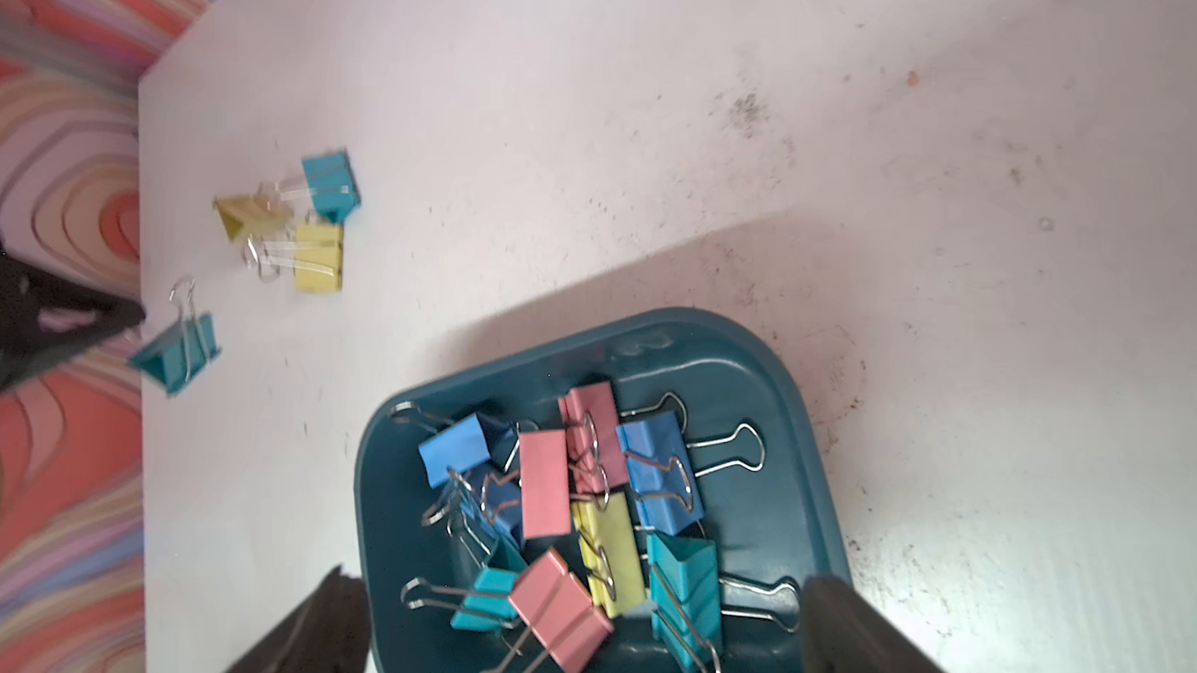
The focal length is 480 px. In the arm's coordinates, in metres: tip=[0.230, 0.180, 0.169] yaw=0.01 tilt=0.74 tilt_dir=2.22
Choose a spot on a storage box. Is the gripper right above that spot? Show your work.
Storage box: pixel (784, 377)
Where the gripper would land: (755, 479)
Error right in the image: about 0.023 m
Error up in the image: about 0.044 m
Image right, in the arm's axes = (cos(yaw), sin(yaw)) = (cos(0.01), sin(0.01)) = (1.000, 0.010)
Image up, in the arm's axes = (-sin(yaw), cos(yaw)) = (-0.010, 1.000)
Move = error right * image right + error up * image up = 0.023 * (1.000, 0.010) + 0.044 * (-0.010, 1.000) = (0.023, 0.044) m
Target = tip + move = (0.230, 0.180) + (0.023, 0.044) = (0.253, 0.224) m
Distance to move = sqrt(0.023^2 + 0.044^2) = 0.050 m
Lined up (within 0.02 m)? 0.050 >= 0.02, so no
